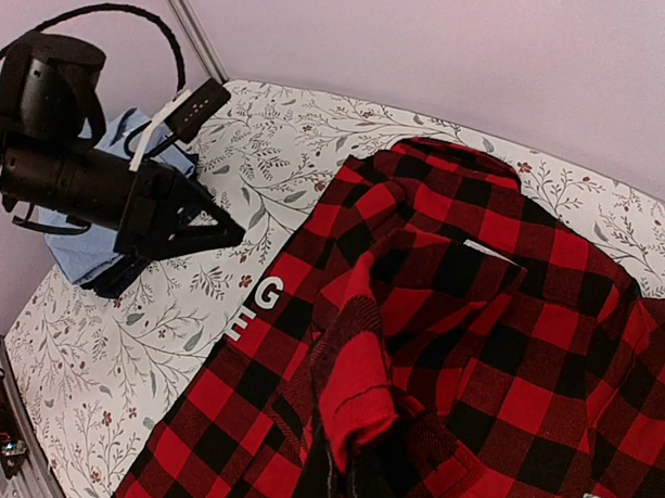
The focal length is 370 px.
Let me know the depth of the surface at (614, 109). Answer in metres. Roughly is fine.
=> 0.30 metres
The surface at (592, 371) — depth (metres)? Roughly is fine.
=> 0.25 metres
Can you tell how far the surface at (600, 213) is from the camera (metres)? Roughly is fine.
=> 0.34 metres
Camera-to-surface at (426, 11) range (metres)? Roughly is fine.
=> 0.36 metres
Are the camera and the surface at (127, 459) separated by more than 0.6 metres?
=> No
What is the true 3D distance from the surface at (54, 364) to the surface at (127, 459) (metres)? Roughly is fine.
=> 0.22 metres
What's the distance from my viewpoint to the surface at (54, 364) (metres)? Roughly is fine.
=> 0.43 metres
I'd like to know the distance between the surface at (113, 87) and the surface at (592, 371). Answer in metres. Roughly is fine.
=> 0.82 metres
